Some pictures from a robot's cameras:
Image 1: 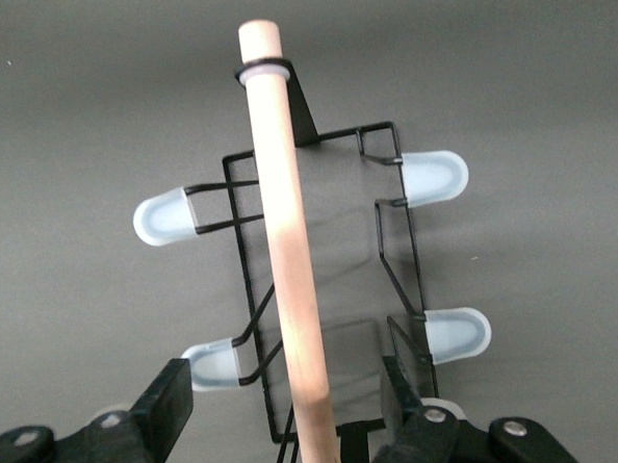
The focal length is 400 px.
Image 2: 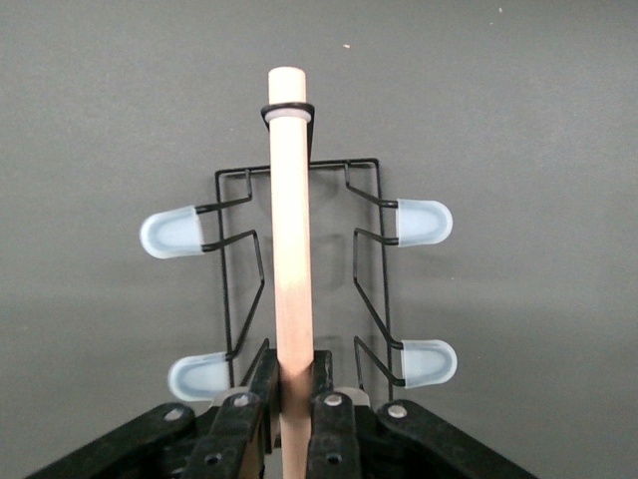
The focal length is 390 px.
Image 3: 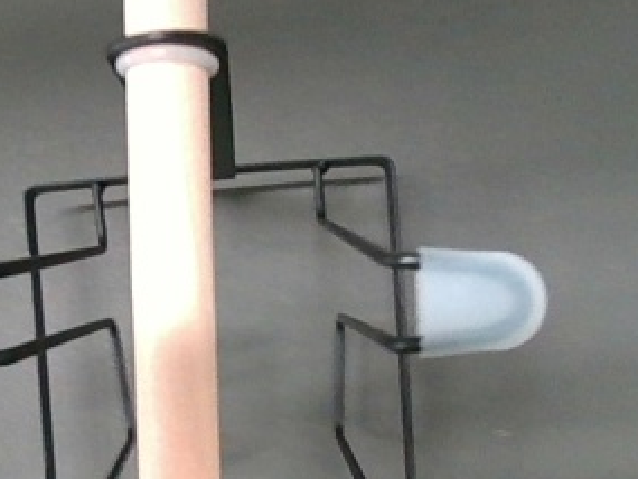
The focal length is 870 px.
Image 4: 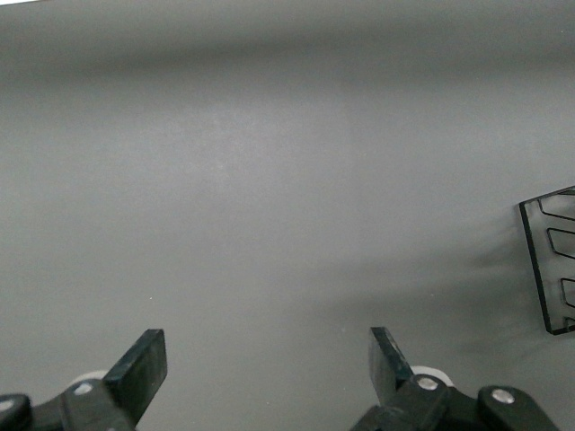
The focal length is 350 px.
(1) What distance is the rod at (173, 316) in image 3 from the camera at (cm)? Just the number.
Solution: 13.4
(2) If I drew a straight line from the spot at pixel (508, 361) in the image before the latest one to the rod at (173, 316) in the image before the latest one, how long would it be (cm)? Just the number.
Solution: 23.3
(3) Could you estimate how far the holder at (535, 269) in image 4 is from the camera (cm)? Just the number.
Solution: 56.3
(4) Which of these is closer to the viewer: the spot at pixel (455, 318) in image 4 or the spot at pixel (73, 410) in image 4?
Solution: spot at pixel (73, 410) in image 4
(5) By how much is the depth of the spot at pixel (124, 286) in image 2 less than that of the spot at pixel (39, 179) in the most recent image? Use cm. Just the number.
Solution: 25.3
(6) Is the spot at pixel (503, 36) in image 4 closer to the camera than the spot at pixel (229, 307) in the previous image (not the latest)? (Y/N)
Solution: N
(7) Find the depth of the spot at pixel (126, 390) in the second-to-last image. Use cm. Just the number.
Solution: 33.5
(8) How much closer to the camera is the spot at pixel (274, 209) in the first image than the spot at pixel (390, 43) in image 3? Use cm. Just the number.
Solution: 21.8
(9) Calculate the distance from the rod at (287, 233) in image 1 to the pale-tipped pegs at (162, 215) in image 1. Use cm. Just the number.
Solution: 5.4
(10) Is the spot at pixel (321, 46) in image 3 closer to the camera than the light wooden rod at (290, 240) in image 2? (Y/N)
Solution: N
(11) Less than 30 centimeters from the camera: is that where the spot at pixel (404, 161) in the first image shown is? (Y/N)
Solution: Y
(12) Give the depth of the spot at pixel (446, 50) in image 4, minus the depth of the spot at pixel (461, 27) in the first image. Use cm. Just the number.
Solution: 24.6
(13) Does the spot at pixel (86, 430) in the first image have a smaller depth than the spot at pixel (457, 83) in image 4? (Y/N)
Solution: Y
